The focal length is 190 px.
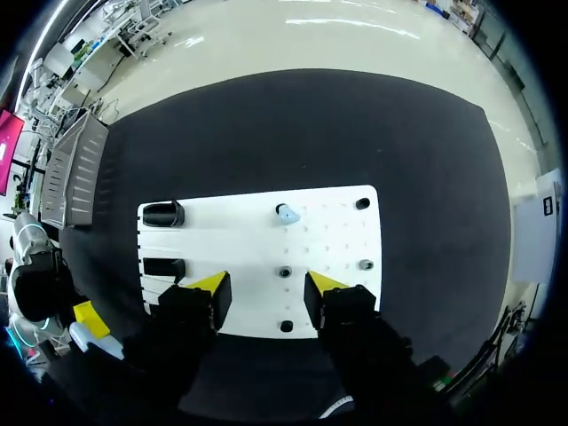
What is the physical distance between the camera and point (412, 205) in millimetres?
167

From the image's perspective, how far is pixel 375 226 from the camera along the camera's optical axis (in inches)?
6.60

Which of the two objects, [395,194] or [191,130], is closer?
[395,194]

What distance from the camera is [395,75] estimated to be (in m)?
0.201

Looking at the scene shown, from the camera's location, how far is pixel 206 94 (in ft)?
0.764

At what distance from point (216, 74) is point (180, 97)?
0.069 m

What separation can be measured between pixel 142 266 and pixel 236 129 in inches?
8.72

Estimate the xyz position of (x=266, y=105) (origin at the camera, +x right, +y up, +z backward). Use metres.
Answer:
(-0.009, 0.129, -0.212)

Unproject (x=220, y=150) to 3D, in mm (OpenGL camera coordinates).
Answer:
(-63, 68, -211)

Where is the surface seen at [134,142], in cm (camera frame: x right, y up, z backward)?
(-24.0, 11.2, -24.5)

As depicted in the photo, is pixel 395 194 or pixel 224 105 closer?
pixel 395 194

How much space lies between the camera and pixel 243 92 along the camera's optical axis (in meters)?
0.222

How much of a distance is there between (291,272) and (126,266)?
0.246 meters

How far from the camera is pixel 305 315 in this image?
0.545ft

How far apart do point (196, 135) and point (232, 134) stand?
0.177 feet

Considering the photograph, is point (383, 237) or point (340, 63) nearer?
point (383, 237)

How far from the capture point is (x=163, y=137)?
0.232m

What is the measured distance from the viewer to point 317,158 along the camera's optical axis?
192mm

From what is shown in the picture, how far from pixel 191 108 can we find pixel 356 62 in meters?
0.271

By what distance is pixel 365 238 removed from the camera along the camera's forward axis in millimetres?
168

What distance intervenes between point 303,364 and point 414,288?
154 mm
